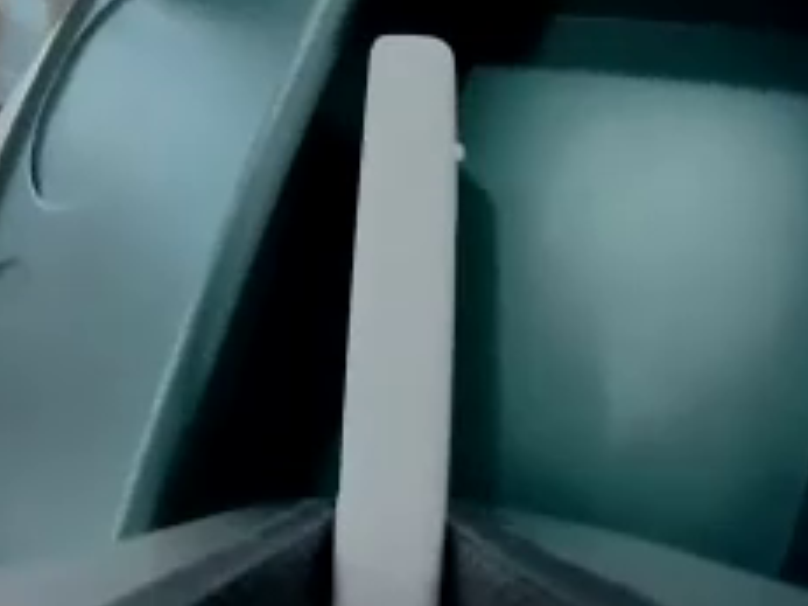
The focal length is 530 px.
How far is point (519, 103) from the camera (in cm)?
14.8
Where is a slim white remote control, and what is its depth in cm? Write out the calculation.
Position in the image: (393, 369)
Edge pixels: (340, 451), (449, 457)
Apparent size = √((449 − 340)² + (457 − 451)²) = 109 px
Physical size ≈ 2.0 cm
Depth = focal length × physical size / apparent size = 530 × 2.0 / 109 = 9.7 cm
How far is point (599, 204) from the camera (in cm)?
12.9
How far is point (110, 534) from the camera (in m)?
0.097
